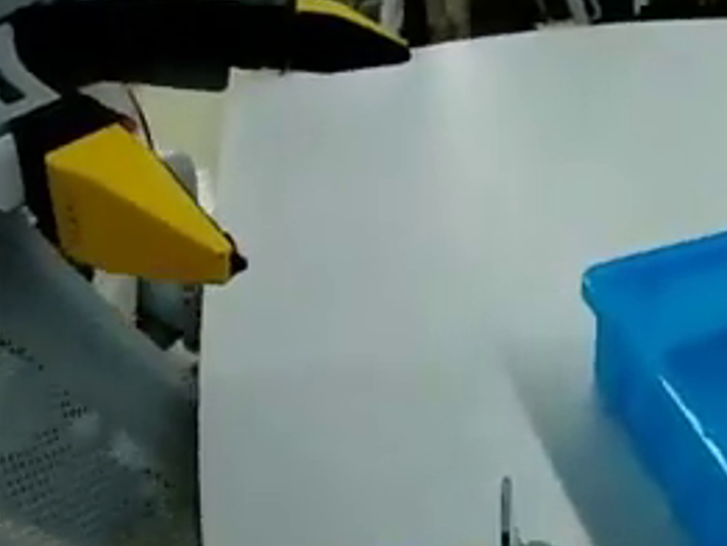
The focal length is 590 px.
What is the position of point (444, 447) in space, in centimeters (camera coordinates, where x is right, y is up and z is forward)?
(2.9, -6.6, 21.4)

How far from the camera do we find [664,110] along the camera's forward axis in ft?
1.404

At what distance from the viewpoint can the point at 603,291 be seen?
0.190 m

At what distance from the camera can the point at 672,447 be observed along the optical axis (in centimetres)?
15.7

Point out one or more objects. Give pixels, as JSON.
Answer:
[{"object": "tweezers", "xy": [508, 530]}]

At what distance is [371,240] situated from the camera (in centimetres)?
33.7

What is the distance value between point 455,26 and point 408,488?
280.6 centimetres

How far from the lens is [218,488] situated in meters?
0.217

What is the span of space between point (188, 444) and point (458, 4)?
2.764 metres

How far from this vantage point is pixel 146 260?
11.3 centimetres

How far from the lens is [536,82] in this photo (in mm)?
516

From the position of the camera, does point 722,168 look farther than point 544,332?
Yes

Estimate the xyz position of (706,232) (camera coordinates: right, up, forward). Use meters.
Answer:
(0.189, 0.023, 0.287)

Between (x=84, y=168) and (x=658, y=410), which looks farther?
(x=658, y=410)

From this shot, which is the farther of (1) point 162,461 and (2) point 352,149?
(2) point 352,149

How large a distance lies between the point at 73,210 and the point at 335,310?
0.624 feet

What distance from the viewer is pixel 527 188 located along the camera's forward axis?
1.167 feet
